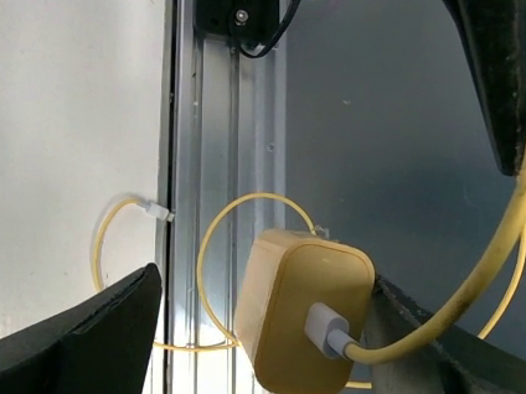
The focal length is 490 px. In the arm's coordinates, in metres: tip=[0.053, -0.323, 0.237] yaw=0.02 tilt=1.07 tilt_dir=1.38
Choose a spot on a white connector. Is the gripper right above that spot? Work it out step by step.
White connector: at (325, 330)
Spot straight below the gripper: (260, 281)
Error right in the image ≈ 0.005 m
Error up in the image ≈ -0.012 m
Image right, in the arm's axes = (cos(yaw), sin(yaw)) = (cos(0.02), sin(0.02)) = (1.000, 0.020)
Image up, in the arm's axes = (-sin(yaw), cos(yaw)) = (-0.020, 1.000)
Move = error right × image right + error up × image up = 0.005 × (1.000, 0.020) + (-0.012) × (-0.020, 1.000) = (0.005, -0.012) m
Target = tip + move = (0.053, -0.323) + (0.005, -0.012) = (0.058, -0.335) m
Distance to move = √(0.005² + (-0.012)²) = 0.013 m
Lined up (within 0.02 m)? 0.013 < 0.02, so yes
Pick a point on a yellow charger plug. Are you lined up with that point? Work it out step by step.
Yellow charger plug: at (303, 314)
Spot straight below the gripper: (260, 281)
Error right in the image ≈ 0.003 m
Error up in the image ≈ -0.009 m
Image right, in the arm's axes = (cos(yaw), sin(yaw)) = (cos(0.02), sin(0.02)) = (1.000, 0.020)
Image up, in the arm's axes = (-sin(yaw), cos(yaw)) = (-0.020, 1.000)
Move = error right × image right + error up × image up = 0.003 × (1.000, 0.020) + (-0.009) × (-0.020, 1.000) = (0.003, -0.009) m
Target = tip + move = (0.053, -0.323) + (0.003, -0.009) = (0.056, -0.332) m
Distance to move = √(0.003² + (-0.009)²) = 0.009 m
Lined up (within 0.02 m)? 0.009 < 0.02, so yes
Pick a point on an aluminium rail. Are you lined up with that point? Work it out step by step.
Aluminium rail: at (220, 109)
Spot straight below the gripper: (260, 281)
Error right in the image ≈ 0.034 m, after correcting for the viewing angle (in raw pixels, the point is left of the landing spot)
Error up in the image ≈ 0.141 m
Image right, in the arm's axes = (cos(yaw), sin(yaw)) = (cos(0.02), sin(0.02)) = (1.000, 0.020)
Image up, in the arm's axes = (-sin(yaw), cos(yaw)) = (-0.020, 1.000)
Move = error right × image right + error up × image up = 0.034 × (1.000, 0.020) + 0.141 × (-0.020, 1.000) = (0.031, 0.142) m
Target = tip + move = (0.053, -0.323) + (0.031, 0.142) = (0.084, -0.181) m
Distance to move = √(0.031² + 0.142²) = 0.145 m
Lined up (within 0.02 m)? 0.145 ≥ 0.02, so no
